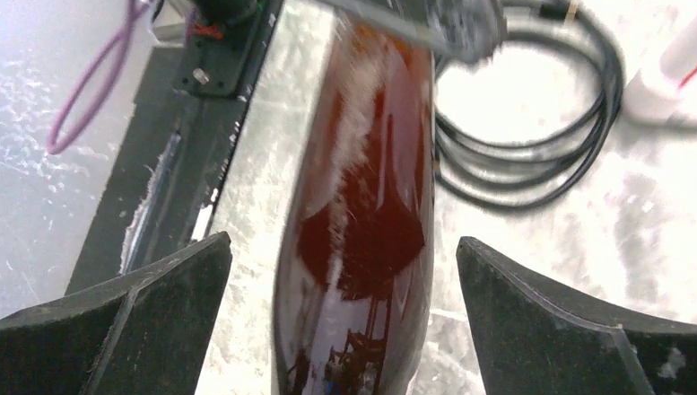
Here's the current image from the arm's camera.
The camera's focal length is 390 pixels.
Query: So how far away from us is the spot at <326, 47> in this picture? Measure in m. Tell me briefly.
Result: I'd estimate 0.356 metres.
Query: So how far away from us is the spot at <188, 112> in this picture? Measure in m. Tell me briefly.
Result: I'd estimate 0.372 metres.
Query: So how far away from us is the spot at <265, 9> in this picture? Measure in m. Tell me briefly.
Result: I'd estimate 0.383 metres.
